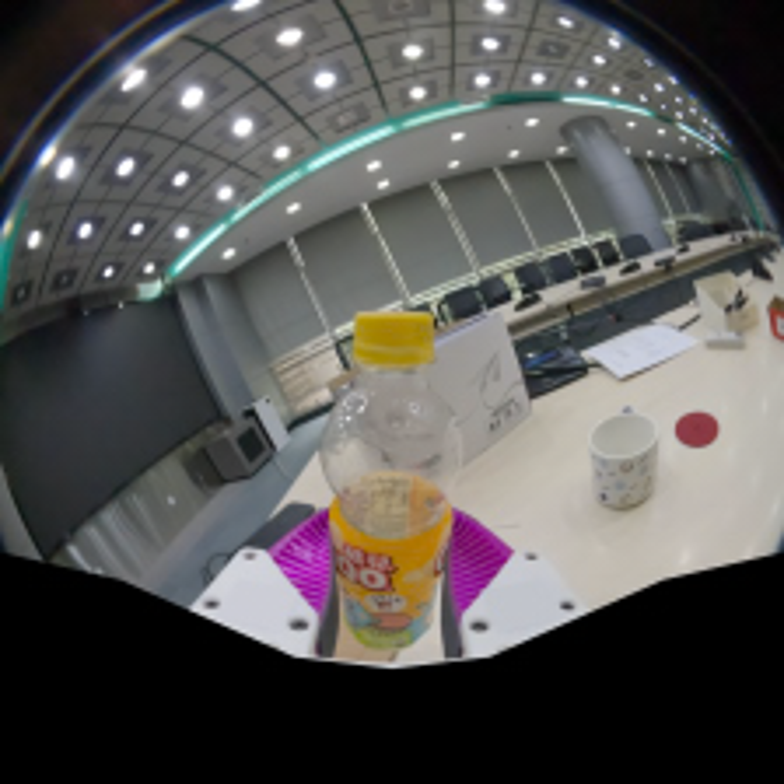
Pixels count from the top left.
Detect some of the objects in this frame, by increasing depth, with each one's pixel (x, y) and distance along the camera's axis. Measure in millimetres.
white patterned mug: [624, 449], 311 mm
white box: [477, 376], 518 mm
black screen: [250, 446], 3507 mm
white box: [267, 414], 3985 mm
black office chair: [530, 278], 4590 mm
black office chair: [561, 271], 4644 mm
black office chair: [607, 253], 4661 mm
black office chair: [582, 257], 4679 mm
black office chair: [463, 302], 4701 mm
black office chair: [495, 292], 4812 mm

